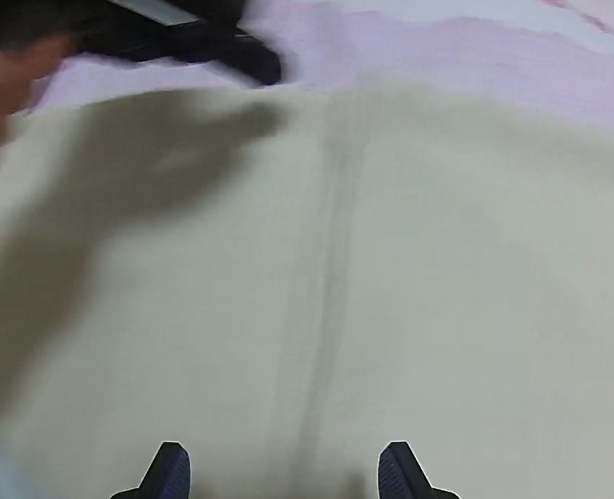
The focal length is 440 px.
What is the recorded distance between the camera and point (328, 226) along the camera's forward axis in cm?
22.0

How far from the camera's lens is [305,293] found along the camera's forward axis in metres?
0.20

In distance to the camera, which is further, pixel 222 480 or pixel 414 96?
pixel 414 96

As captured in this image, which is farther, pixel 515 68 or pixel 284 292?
pixel 515 68

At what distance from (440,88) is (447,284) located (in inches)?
5.67

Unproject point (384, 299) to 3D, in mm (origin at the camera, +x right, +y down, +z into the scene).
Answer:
(35, 23, 201)

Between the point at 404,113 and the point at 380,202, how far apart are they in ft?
0.24

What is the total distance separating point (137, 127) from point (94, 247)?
0.302 feet

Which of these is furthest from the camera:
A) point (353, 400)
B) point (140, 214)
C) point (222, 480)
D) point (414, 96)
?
point (414, 96)

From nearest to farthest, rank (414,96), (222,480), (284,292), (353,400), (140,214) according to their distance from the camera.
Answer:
1. (222,480)
2. (353,400)
3. (284,292)
4. (140,214)
5. (414,96)

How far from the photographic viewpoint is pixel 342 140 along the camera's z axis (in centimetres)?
25.0

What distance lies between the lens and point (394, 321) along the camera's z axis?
19.6 cm

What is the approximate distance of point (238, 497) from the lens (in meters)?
0.15

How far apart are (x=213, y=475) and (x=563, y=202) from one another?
23.2cm

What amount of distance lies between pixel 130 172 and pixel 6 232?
91 millimetres

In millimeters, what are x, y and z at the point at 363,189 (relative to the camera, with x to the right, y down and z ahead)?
(29, -32, 231)

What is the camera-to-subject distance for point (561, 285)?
0.20 metres

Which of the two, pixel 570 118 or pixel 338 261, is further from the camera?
pixel 570 118

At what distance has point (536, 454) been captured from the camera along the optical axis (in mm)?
164

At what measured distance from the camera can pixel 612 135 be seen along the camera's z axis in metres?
0.25

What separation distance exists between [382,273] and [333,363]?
49mm

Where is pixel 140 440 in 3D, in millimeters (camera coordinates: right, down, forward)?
(-71, 80, 167)

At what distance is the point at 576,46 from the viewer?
0.955ft
